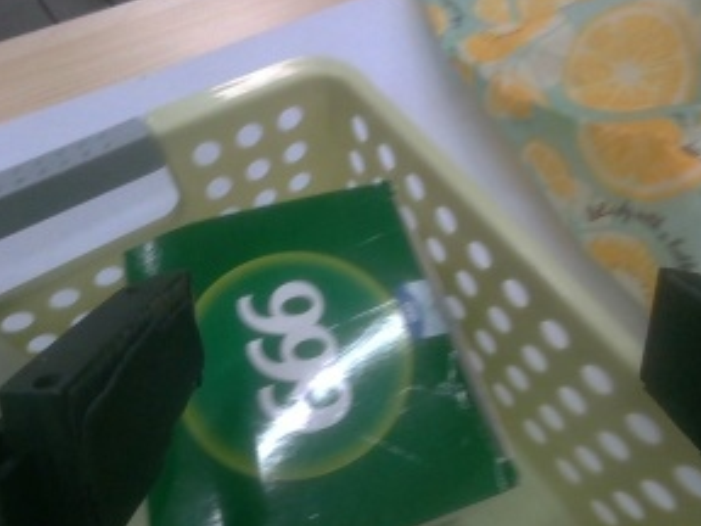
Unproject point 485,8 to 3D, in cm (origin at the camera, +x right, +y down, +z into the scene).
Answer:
(7.5, -14.2, 29.0)

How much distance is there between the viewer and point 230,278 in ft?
0.427

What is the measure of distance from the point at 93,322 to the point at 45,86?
0.299m

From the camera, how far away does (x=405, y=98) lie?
285 mm

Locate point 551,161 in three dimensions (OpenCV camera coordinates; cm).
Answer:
(8.5, -4.3, 21.9)

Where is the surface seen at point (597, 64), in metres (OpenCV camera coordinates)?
(0.103, -0.083, 0.216)

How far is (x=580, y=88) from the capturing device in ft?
0.700

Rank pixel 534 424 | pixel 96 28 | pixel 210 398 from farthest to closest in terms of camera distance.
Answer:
pixel 96 28
pixel 534 424
pixel 210 398

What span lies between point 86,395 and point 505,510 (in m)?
0.155

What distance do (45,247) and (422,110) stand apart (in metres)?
0.192

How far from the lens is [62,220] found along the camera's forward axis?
0.522 ft

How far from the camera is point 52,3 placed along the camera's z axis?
1.354 metres

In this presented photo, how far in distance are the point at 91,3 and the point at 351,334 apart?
155.7cm

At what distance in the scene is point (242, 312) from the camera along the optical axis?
12.6 centimetres

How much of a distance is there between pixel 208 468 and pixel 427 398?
49 mm

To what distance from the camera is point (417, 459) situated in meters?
0.110

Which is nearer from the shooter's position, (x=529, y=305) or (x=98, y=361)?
(x=98, y=361)

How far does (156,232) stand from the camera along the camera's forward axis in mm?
181

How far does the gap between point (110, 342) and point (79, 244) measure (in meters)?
0.114

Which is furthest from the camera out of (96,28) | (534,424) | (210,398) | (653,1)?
(96,28)

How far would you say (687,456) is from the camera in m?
0.111

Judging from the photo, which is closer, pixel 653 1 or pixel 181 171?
pixel 181 171
